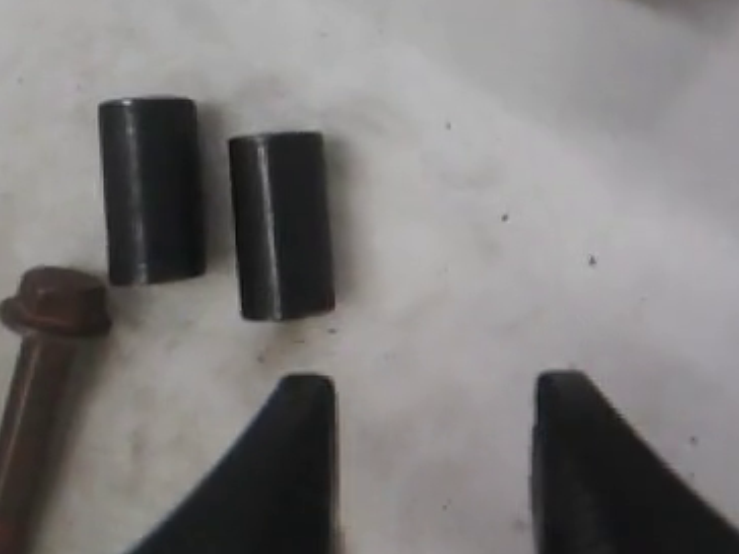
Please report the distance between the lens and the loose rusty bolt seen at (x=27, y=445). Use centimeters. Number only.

20.1

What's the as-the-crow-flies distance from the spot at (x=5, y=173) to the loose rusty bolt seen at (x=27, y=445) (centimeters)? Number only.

5.3

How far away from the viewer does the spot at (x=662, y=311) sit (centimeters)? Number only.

19.0

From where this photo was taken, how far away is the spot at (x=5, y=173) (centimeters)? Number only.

20.5

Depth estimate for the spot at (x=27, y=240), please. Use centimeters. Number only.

20.6

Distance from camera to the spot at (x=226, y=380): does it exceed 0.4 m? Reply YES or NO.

NO.

